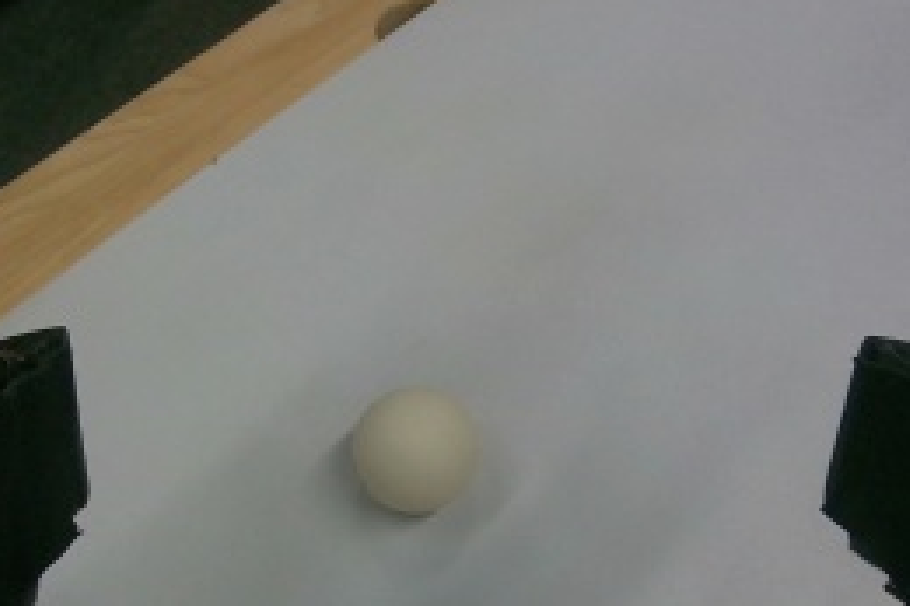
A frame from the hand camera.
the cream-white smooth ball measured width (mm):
38
